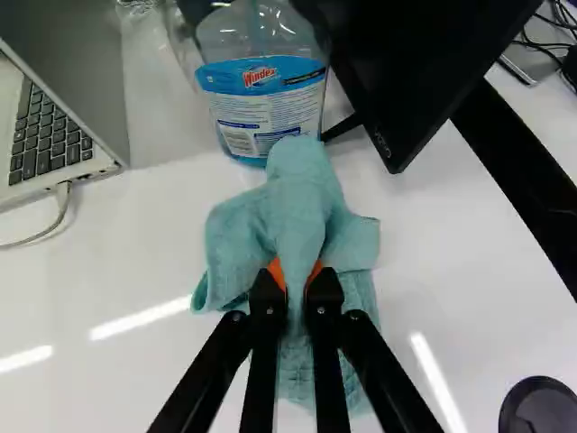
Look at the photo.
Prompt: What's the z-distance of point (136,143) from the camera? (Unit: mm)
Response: ~258 mm.

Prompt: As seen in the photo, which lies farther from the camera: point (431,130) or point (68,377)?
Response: Point (68,377).

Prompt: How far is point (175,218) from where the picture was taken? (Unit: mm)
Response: ~226 mm.

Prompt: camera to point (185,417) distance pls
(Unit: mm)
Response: ~79 mm.

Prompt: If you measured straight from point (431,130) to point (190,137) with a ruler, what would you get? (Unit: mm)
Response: ~250 mm.

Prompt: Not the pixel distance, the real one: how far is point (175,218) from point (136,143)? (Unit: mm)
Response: ~117 mm.

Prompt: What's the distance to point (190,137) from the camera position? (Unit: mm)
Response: ~258 mm.

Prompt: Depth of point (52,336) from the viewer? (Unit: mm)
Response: ~190 mm.

